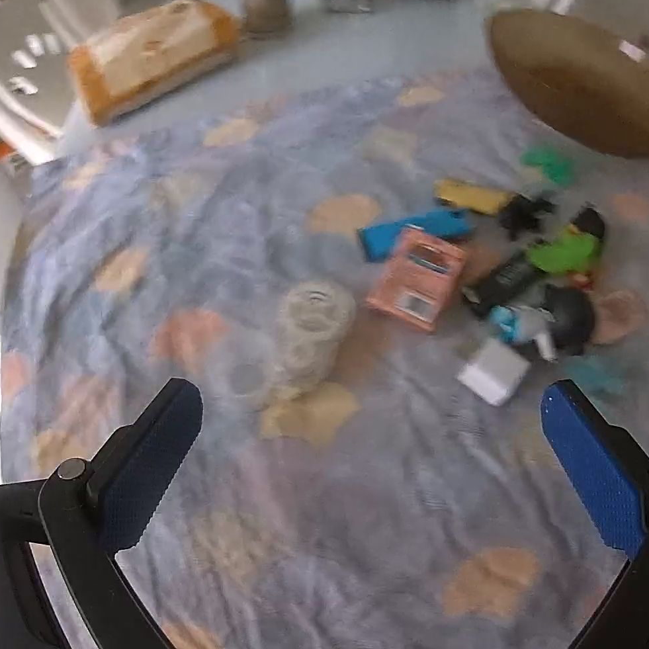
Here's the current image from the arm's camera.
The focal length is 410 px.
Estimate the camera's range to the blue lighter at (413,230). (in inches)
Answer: 10 inches
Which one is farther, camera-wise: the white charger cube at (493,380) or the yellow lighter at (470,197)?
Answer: the yellow lighter
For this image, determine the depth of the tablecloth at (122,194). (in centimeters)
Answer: 30 centimeters
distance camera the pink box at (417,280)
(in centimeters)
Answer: 24 centimeters
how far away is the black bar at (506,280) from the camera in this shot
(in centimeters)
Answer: 26 centimeters
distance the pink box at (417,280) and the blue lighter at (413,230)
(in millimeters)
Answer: 34 millimeters
